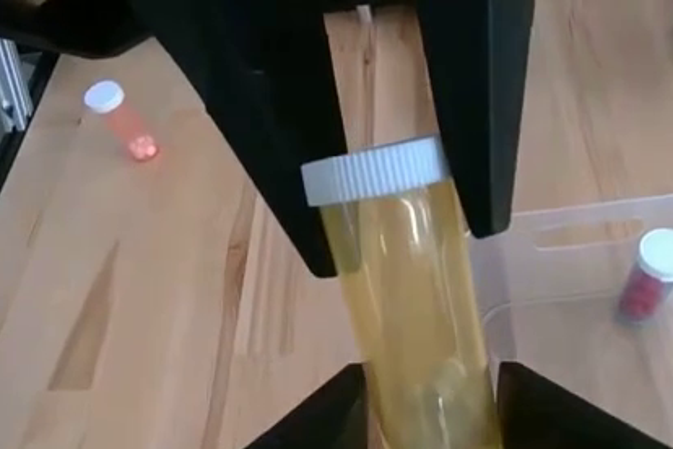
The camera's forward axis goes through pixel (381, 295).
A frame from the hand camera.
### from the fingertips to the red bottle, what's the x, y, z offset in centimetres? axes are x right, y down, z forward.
(11.9, -2.5, 15.5)

